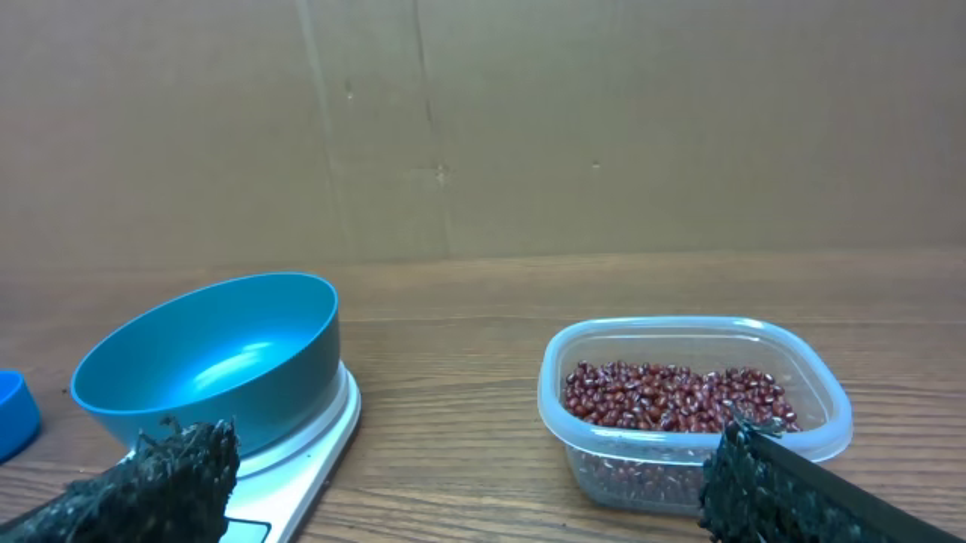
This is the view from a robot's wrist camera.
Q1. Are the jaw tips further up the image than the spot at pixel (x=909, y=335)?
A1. no

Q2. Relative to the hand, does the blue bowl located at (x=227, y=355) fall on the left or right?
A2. left

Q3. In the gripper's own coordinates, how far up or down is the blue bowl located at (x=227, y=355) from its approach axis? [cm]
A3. down 16.0

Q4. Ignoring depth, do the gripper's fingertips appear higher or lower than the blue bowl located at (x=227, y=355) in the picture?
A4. lower

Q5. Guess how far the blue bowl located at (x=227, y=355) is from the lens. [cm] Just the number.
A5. 40.1

